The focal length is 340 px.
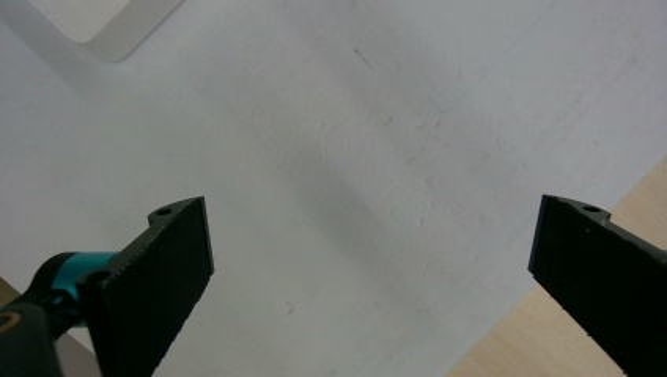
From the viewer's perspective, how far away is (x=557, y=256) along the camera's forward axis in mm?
88

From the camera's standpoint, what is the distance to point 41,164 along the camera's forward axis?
19.1cm

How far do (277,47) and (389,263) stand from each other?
14.3 cm

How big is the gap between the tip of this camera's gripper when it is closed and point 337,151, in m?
0.094

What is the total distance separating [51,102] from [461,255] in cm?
25.4

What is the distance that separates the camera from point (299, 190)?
20.2 centimetres

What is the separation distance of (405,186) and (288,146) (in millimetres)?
73

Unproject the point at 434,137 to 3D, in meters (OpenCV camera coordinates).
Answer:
(0.061, -0.030, 0.205)

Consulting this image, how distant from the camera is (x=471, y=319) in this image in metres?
0.215

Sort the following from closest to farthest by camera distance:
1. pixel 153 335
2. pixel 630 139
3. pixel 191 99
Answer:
pixel 153 335 < pixel 191 99 < pixel 630 139

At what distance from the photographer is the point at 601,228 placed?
0.245ft

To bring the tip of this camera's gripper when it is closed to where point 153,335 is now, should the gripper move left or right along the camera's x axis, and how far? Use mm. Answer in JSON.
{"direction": "left", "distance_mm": 46}

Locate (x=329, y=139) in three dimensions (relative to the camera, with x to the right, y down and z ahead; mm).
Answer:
(-2, -29, 201)

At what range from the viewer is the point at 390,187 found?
0.674ft

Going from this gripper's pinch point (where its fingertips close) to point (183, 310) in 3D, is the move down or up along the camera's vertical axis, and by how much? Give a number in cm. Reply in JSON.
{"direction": "down", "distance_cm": 2.4}

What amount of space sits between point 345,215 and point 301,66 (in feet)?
0.298

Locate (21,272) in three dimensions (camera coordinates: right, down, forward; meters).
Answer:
(-0.178, 0.049, 0.194)

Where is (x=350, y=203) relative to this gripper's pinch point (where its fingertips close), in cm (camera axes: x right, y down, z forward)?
(0.1, 0.3, 9.2)

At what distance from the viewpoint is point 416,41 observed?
20.1 cm

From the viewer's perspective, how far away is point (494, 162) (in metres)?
0.209

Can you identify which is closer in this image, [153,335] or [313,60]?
[153,335]

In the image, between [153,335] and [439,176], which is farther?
[439,176]

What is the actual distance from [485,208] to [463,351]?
0.092 meters

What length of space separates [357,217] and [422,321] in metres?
0.078

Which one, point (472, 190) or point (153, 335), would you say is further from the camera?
point (472, 190)

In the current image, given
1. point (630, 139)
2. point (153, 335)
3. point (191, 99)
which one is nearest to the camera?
point (153, 335)

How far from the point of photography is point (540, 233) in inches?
3.76
